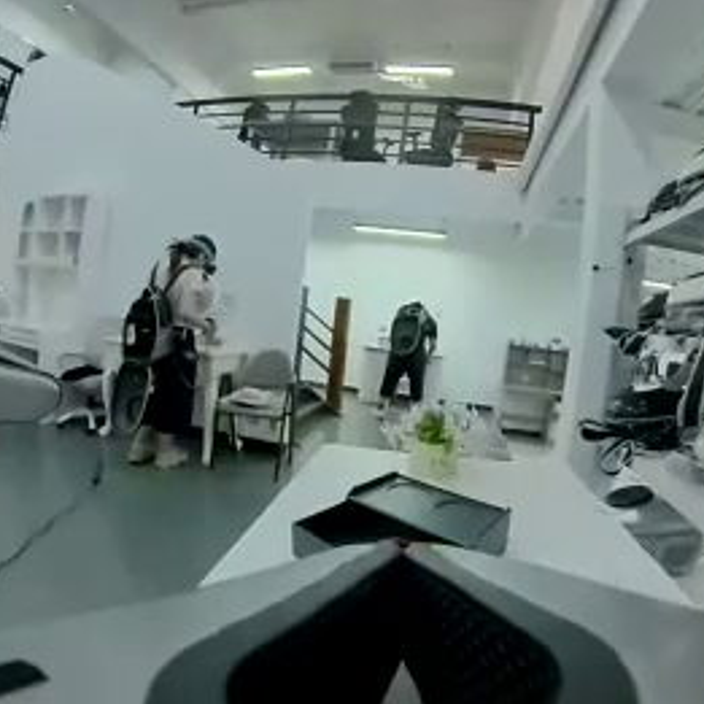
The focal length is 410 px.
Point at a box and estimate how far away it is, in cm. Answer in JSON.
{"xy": [405, 519], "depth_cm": 60.7}
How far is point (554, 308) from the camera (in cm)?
522.7
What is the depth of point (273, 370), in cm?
282.4
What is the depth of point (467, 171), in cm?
421.3
